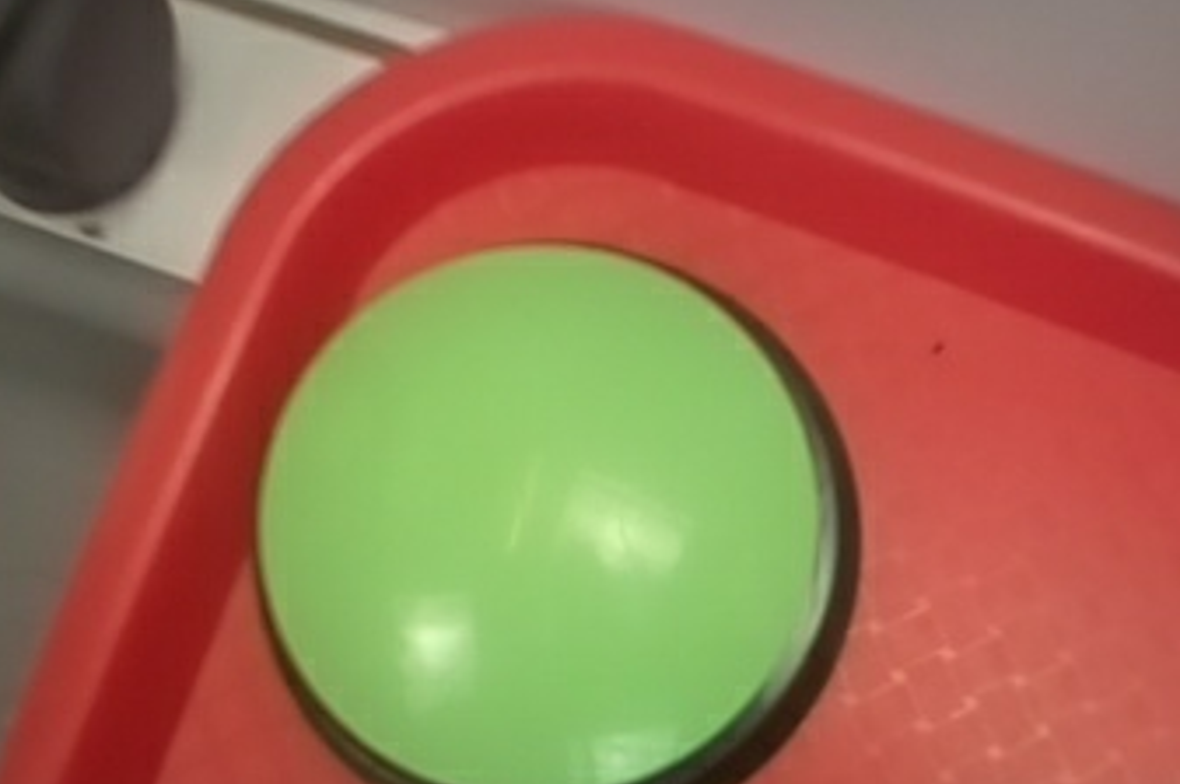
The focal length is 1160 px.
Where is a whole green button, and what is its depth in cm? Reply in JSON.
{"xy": [554, 502], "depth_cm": 14.1}
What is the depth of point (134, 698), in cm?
16.0
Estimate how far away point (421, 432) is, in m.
0.142
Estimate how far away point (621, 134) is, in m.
0.179
